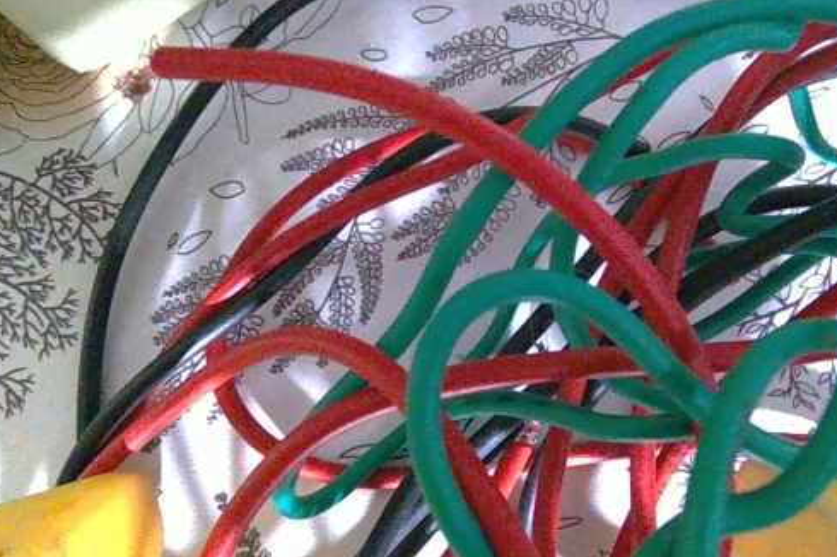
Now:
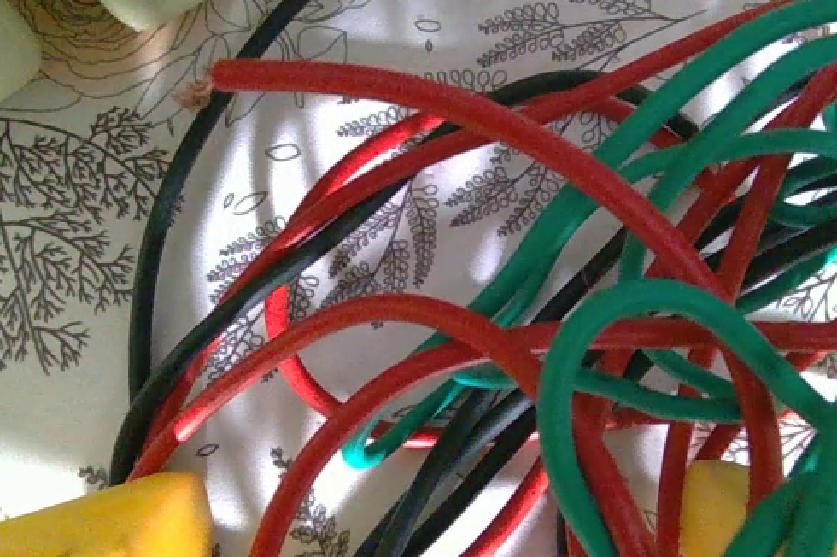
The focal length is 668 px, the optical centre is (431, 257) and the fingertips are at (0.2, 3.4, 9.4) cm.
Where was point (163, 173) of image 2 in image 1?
[108, 214]
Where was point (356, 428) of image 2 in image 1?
[294, 464]
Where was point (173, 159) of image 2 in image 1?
[123, 201]
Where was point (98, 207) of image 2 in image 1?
[43, 251]
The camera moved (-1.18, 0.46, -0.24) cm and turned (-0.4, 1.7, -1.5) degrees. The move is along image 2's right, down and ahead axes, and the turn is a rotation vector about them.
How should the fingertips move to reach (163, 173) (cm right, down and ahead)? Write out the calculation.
Match in image 1: (108, 214)
Lens distortion: small
Corrected for the turn = (108, 214) rotated by (0.4, -1.7, 1.5) degrees = (84, 200)
Shift in x = 84 - 163 = -79 px
Pixels from centre = 84 - 431 = -347 px
Depth = (focal length · move right - pixels from centre · move ahead) / shift = (668 · (-1.18) - (-347) · (-0.24)) / (-79) = (-788.24 - 83.28) / (-79) = -871.52 / (-79) = 11.0 cm
Right of the camera = (x - centre x) · depth / focal length = (163 - 431) · 11.0 / 668 = -4.4 cm
Down from the camera = (y - centre y) · depth / focal length = (173 - 257) · 11.0 / 668 = -1.4 cm
Offset = (right, down, depth) - fingertips = (-4.4, -1.4, 11.0) - (0.2, 3.4, 9.4) = (-4.6, -4.8, 1.6) cm
Would closing now pinch that exact spot? no
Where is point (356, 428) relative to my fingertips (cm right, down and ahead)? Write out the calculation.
Match in image 1: (294, 464)
Lens distortion: small
Corrected for the turn = (294, 464) rotated by (0.4, -1.7, 1.5) degrees = (268, 456)
Shift in x = 268 - 356 = -88 px
Pixels from centre = 268 - 431 = -163 px
Depth = (focal length · move right - pixels from centre · move ahead) / shift = (668 · (-1.18) - (-163) · (-0.24)) / (-88) = (-788.24 - 39.12) / (-88) = -827.36 / (-88) = 9.4 cm
Right of the camera = (x - centre x) · depth / focal length = (356 - 431) · 9.4 / 668 = -1.1 cm
Down from the camera = (y - centre y) · depth / focal length = (428 - 257) · 9.4 / 668 = 2.4 cm
Offset = (right, down, depth) - fingertips = (-1.1, 2.4, 9.4) - (0.2, 3.4, 9.4) = (-1.3, -1.0, 0.0) cm
Would closing now pinch that exact spot? yes
